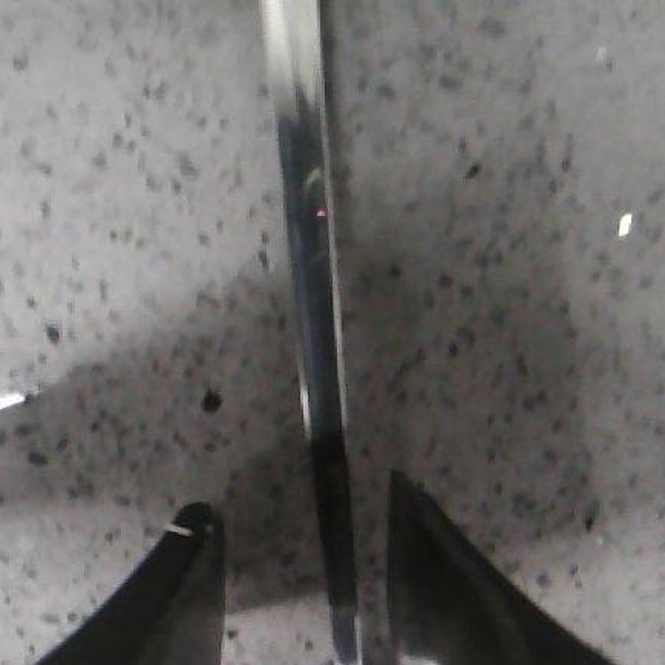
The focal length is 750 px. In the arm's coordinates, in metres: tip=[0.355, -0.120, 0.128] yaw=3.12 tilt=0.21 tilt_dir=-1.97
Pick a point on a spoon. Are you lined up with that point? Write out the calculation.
Spoon: at (302, 198)
Where the gripper would land: (308, 524)
Gap right in the picture ~ 0.001 m
Gap up in the picture ~ 0.054 m
Picture right, in the arm's axes = (cos(yaw), sin(yaw)) = (cos(3.12), sin(3.12)) = (-1.000, 0.022)
Picture up, in the arm's axes = (-sin(yaw), cos(yaw)) = (-0.022, -1.000)
Move = gap right * picture right + gap up * picture up = 0.001 * (-1.000, 0.022) + 0.054 * (-0.022, -1.000) = (-0.002, -0.054) m
New position = tip + move = (0.355, -0.120) + (-0.002, -0.054) = (0.353, -0.174) m
Distance to move = sqrt((-0.002)**2 + (-0.054)**2) = 0.054 m
Lined up (within 0.02 m)? 0.054 >= 0.02, so no
